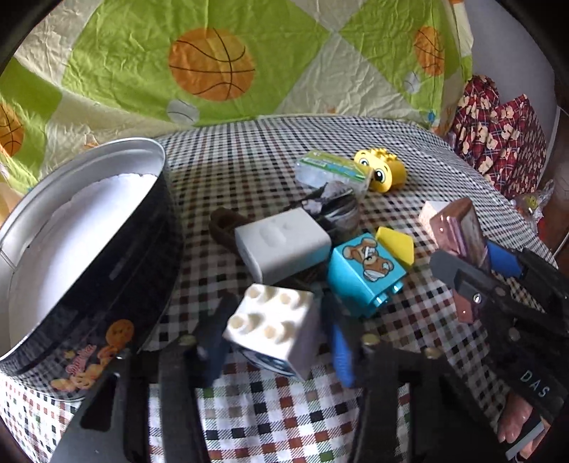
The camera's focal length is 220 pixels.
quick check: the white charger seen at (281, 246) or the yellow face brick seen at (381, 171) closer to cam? the white charger
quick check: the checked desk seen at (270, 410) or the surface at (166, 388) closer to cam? the surface at (166, 388)
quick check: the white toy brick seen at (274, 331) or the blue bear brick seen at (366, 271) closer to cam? the white toy brick
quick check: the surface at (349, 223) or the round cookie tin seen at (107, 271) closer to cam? the round cookie tin seen at (107, 271)
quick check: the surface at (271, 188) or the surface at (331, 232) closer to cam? the surface at (331, 232)
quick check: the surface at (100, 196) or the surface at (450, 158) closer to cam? the surface at (100, 196)
